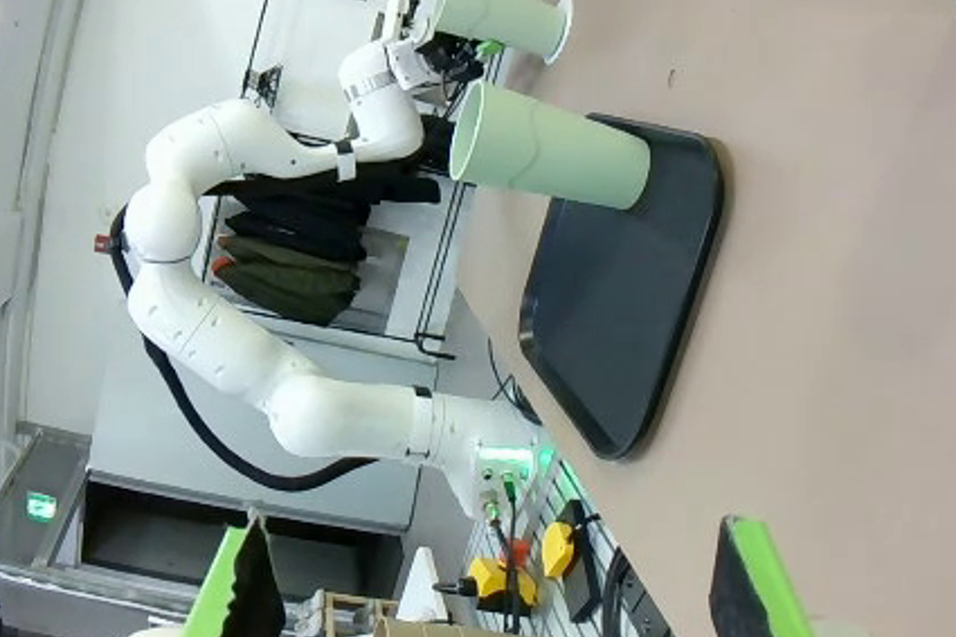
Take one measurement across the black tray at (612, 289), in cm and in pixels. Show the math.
True size ≈ 26.5 cm
Edges: (574, 421), (660, 127)
Size in the image = √((660 − 574)² + (421 − 127)²) = 306 px
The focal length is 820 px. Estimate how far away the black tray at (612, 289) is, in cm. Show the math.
Distance from the camera = focal length × true size ÷ size in the image = 820 × 26.5 ÷ 306 = 71.0 cm
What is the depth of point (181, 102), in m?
4.16
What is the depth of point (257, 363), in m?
1.06
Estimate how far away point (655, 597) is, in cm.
53.6
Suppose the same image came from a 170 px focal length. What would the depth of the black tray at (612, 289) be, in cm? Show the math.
Distance from the camera = focal length × true size ÷ size in the image = 170 × 26.5 ÷ 306 = 14.7 cm
